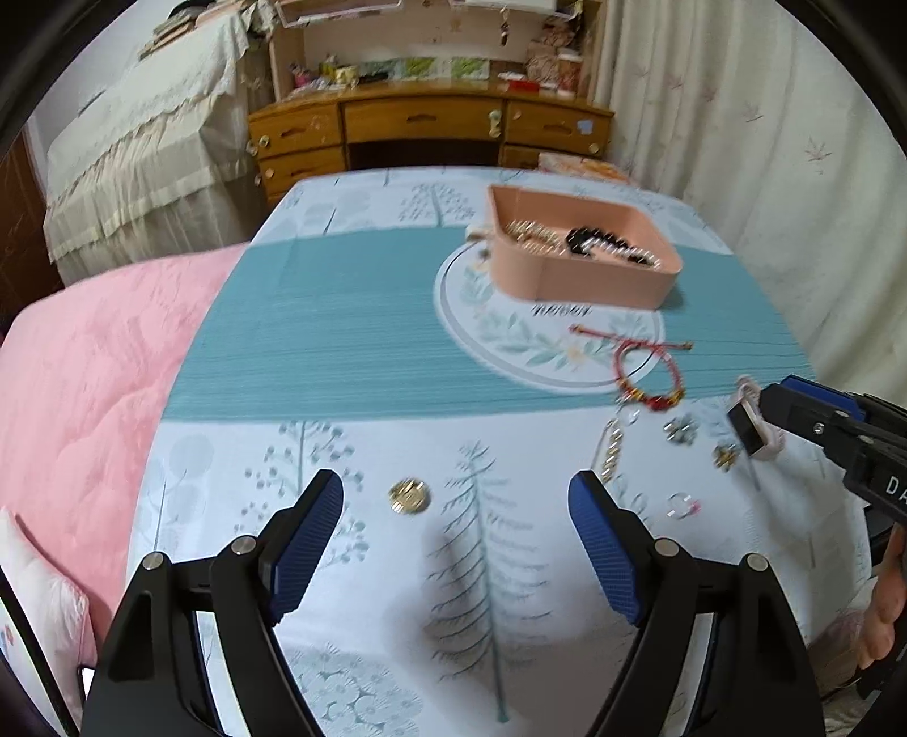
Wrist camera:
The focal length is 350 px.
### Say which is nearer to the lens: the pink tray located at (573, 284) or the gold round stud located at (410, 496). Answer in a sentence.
The pink tray located at (573, 284) and the gold round stud located at (410, 496) differ in depth, and the closer of them is the gold round stud.

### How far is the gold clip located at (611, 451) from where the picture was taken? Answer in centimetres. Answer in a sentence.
The gold clip located at (611, 451) is at a depth of 20 cm.

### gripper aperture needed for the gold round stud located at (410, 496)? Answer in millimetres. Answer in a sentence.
Edge to edge, the gold round stud located at (410, 496) spans 24 mm.

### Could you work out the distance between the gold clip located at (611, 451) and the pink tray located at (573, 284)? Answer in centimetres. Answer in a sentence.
Measured in 3D, the distance from the gold clip located at (611, 451) to the pink tray located at (573, 284) is 14 cm.

